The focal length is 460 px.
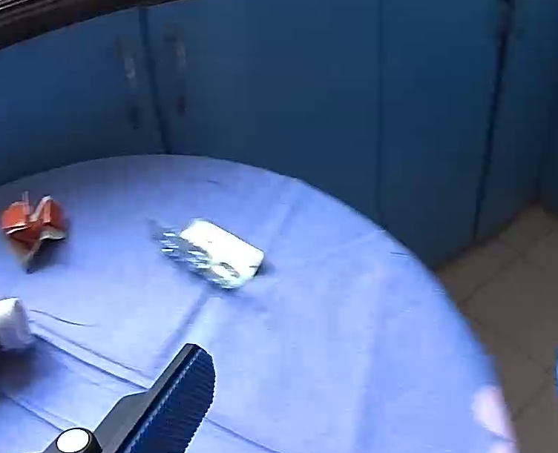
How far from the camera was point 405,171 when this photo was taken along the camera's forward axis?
859 mm

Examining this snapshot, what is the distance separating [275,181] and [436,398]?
9.39 inches

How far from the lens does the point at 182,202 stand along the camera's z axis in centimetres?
38.2

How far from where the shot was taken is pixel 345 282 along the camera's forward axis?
287mm

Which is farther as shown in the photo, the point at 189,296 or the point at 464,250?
the point at 464,250

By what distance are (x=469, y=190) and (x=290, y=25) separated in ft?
2.16

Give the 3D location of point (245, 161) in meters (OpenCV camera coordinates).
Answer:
(-0.050, -0.092, 0.650)

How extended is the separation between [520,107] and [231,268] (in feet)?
3.18

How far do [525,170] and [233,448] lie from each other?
1.21 meters

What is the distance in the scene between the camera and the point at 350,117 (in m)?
0.72

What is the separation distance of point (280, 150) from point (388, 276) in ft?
1.39

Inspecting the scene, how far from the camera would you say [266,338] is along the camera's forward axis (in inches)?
10.14

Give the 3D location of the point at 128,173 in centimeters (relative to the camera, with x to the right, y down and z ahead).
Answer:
(-15.0, -5.0, 43.3)

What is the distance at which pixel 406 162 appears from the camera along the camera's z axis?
2.785ft

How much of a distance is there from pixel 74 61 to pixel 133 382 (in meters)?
0.38

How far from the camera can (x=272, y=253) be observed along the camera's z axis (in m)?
0.32

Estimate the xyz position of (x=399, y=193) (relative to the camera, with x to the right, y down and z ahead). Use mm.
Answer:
(238, -66, 880)

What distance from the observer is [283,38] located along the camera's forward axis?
58.4cm

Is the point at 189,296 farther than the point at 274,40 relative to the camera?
No

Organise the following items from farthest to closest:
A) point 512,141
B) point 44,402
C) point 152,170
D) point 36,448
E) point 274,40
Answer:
point 512,141, point 274,40, point 152,170, point 44,402, point 36,448

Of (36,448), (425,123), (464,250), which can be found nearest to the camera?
(36,448)

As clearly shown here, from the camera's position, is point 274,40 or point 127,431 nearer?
point 127,431

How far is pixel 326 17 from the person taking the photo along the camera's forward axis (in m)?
0.60
